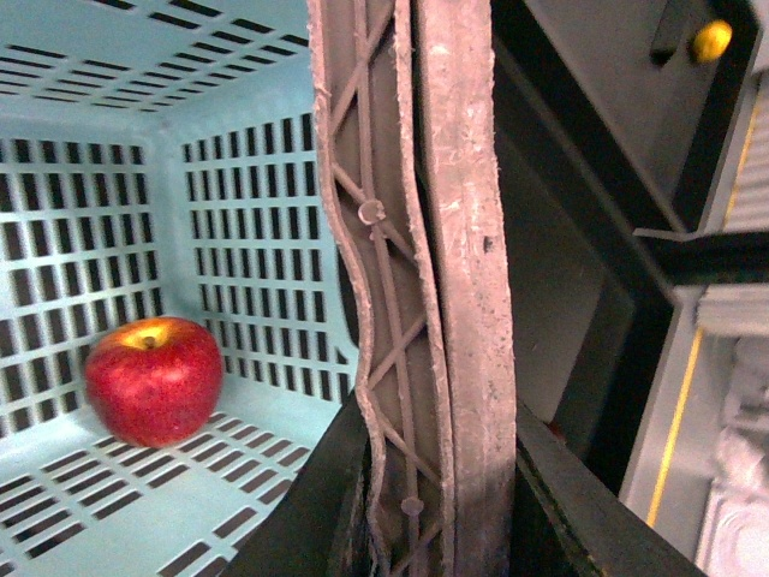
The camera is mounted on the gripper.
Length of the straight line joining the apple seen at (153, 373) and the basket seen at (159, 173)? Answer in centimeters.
approx 13.5 cm
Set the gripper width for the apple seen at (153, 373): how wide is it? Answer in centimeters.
It measures about 8.0 cm.
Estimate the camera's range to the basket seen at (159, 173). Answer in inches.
Around 12.7 in.
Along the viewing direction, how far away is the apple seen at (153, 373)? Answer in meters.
About 0.289 m.
